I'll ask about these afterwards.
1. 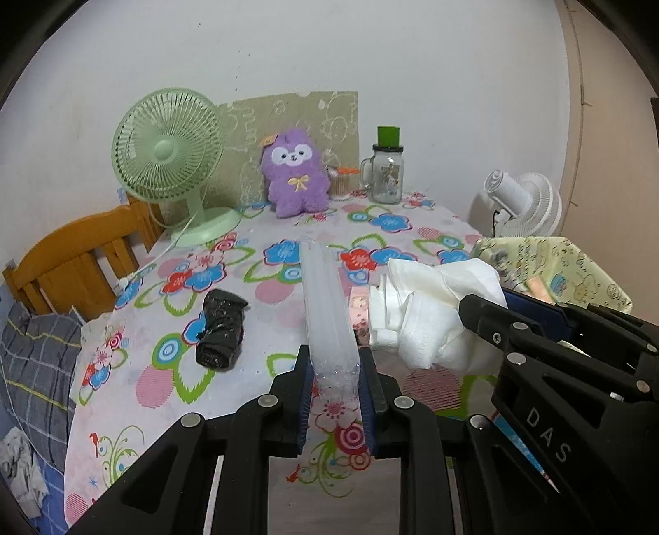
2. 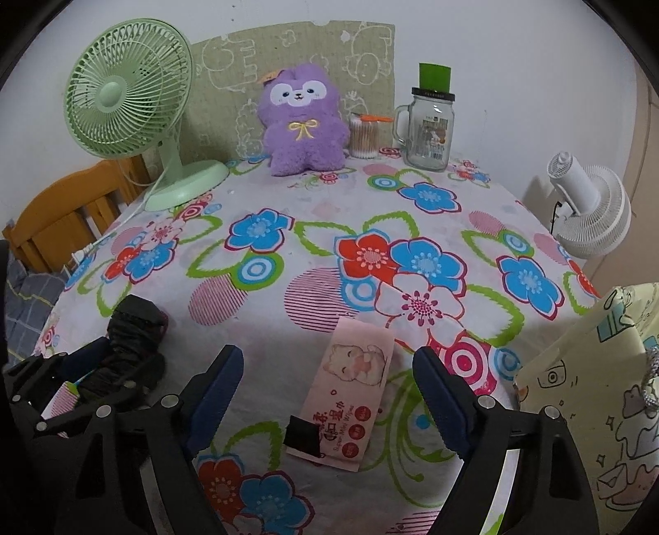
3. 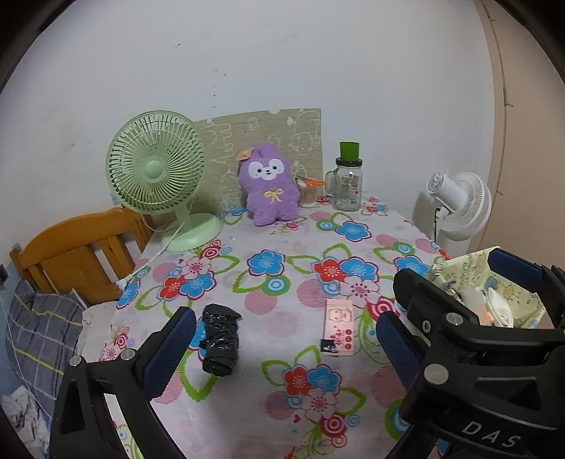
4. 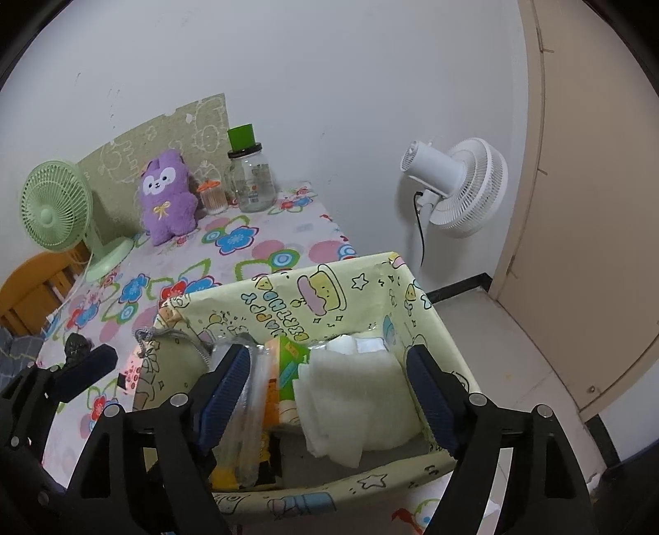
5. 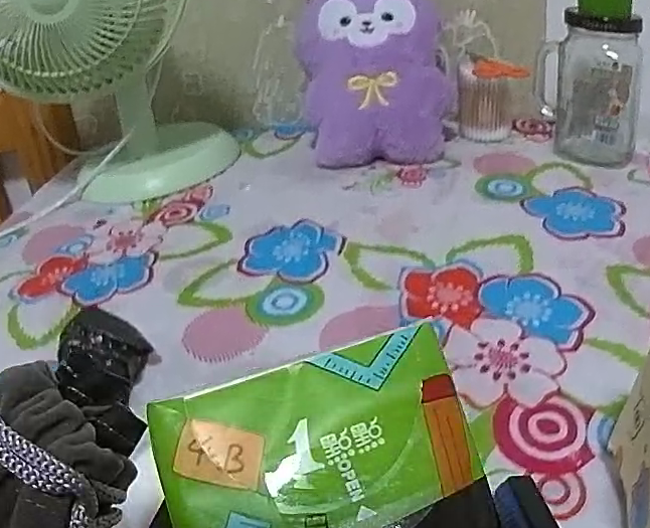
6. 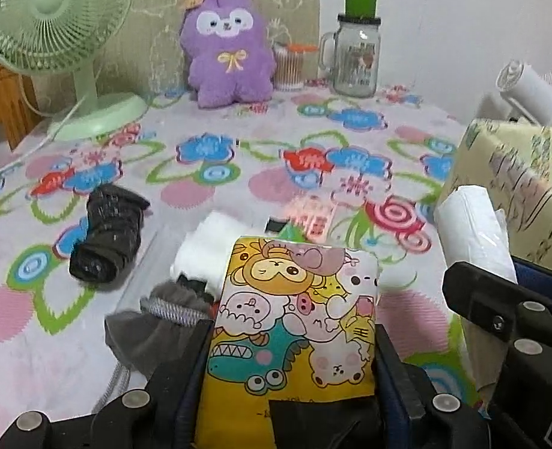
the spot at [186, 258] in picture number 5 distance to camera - 45.0 centimetres.
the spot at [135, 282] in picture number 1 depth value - 36.7 centimetres.
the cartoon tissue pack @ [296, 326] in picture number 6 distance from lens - 10.3 centimetres.
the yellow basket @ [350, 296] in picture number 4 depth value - 20.0 centimetres.
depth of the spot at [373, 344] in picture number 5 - 10.2 centimetres.
